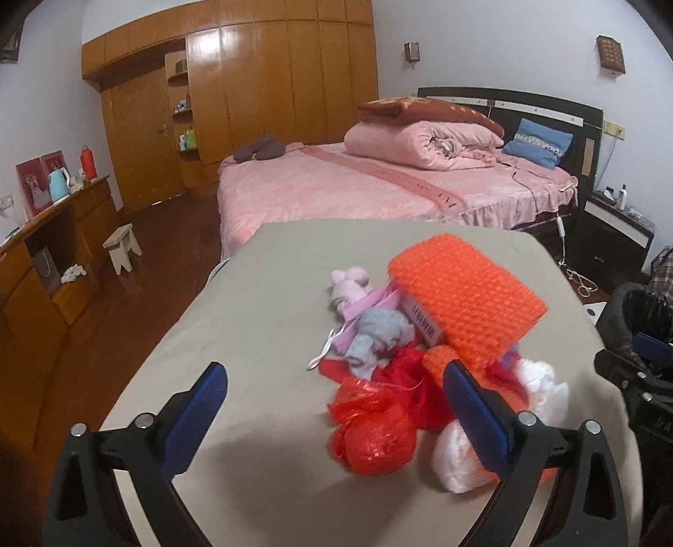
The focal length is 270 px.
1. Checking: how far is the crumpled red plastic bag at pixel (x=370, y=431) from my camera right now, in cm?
14.8
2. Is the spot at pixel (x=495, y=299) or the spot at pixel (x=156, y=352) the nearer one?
spot at pixel (x=495, y=299)
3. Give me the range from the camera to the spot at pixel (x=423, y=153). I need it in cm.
101.1
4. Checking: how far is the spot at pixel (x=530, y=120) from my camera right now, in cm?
133.1
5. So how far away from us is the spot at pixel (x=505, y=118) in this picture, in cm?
151.9
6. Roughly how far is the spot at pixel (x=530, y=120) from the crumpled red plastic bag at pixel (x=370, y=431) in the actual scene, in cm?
217.4
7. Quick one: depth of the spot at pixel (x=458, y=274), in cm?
23.2
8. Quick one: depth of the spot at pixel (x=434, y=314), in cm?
21.7
